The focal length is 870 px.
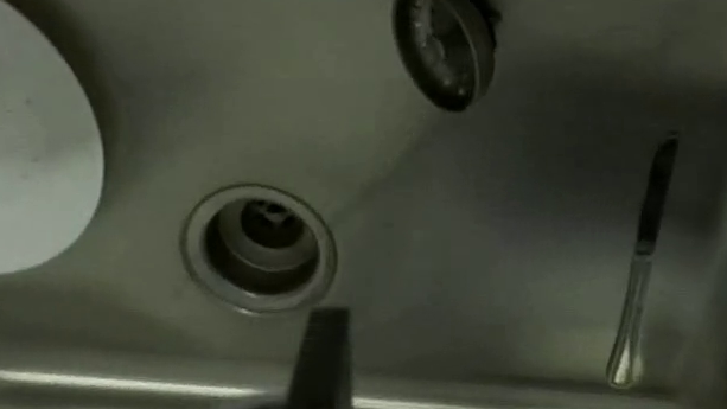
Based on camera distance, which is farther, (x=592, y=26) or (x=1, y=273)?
(x=1, y=273)

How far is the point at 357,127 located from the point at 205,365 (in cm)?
26.2

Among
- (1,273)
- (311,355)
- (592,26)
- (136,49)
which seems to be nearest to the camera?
(311,355)

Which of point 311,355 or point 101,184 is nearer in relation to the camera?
point 311,355

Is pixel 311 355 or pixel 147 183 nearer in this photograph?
pixel 311 355

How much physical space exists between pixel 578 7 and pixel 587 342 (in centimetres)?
27.2

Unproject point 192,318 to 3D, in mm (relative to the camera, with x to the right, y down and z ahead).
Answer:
(-135, 91, 699)

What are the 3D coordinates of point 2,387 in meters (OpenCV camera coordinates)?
(-0.298, 0.152, 0.736)

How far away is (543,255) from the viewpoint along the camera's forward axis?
0.632 meters

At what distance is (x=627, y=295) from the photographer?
25.21 inches

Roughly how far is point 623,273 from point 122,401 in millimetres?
409

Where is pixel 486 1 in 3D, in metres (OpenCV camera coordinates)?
(0.076, -0.124, 0.535)

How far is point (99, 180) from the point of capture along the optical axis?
2.071 feet

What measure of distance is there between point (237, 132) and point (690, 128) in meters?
0.304

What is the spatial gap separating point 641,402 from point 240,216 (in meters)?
0.352

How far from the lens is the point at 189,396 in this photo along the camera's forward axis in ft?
2.346

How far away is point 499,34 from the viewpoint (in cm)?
54.5

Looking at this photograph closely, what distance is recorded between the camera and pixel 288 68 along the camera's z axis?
1.894 ft

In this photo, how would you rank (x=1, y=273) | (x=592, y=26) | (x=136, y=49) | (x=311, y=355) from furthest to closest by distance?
(x=1, y=273)
(x=136, y=49)
(x=592, y=26)
(x=311, y=355)

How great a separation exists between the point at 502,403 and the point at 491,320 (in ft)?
0.256

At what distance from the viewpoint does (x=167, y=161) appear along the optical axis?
628 millimetres

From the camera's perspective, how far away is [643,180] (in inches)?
23.07

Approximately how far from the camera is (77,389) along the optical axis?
0.718 metres
